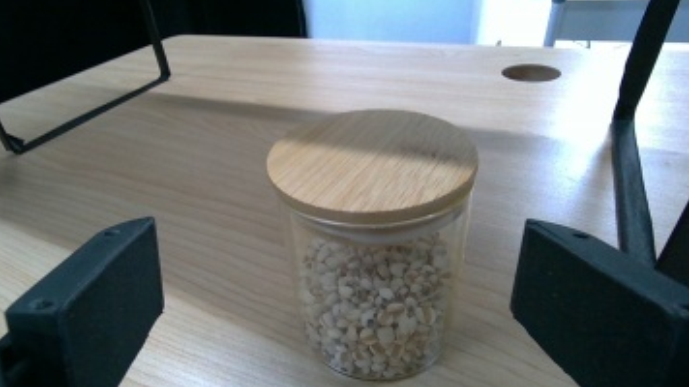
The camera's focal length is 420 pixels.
Q: To pick up the bean jar, how wide is it across?
A: approx. 6 centimeters
Q: What does the bean jar measure lengthwise?
A: approx. 10 centimeters
Q: I'd like the distance from the camera to the bean jar.
A: approx. 13 centimeters
